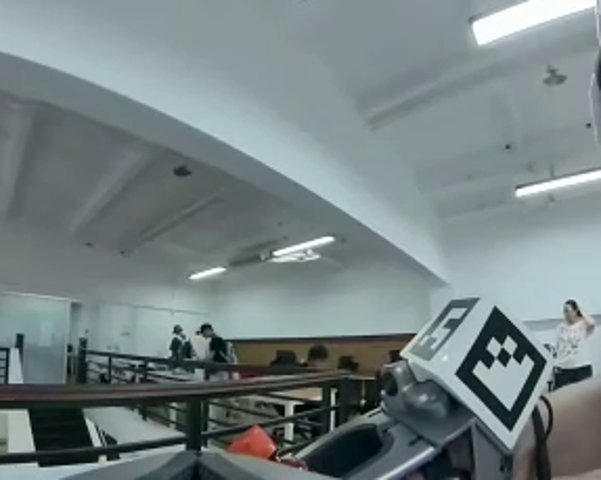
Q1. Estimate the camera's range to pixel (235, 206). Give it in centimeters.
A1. 499.4 centimeters

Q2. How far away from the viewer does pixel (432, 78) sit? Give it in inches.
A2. 124.4 inches

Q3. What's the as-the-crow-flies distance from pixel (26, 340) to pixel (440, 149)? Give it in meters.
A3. 7.467 meters

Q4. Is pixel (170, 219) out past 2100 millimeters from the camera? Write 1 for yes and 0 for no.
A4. 1

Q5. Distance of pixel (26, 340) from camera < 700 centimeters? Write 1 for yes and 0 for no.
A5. 1

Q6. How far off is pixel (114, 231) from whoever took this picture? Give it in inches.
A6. 210.4 inches

